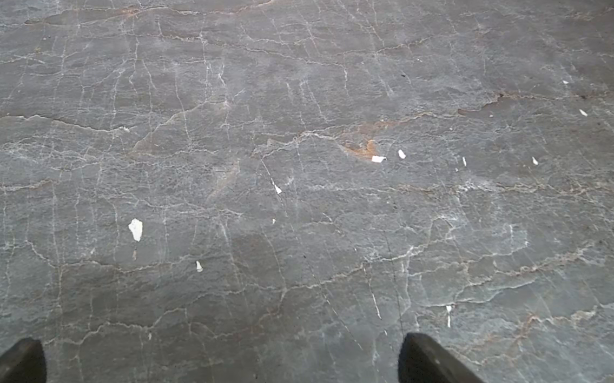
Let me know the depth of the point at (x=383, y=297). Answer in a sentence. The depth of the point at (x=383, y=297) is 6.7 inches.
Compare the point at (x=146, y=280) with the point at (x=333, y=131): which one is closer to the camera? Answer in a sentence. Comparing how far the point at (x=146, y=280) and the point at (x=333, y=131) are from the camera, the nearer is the point at (x=146, y=280).
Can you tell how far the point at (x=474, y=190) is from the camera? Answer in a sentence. The z-distance from the camera to the point at (x=474, y=190) is 8.3 inches.
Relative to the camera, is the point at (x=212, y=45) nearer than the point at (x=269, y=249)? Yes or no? No.
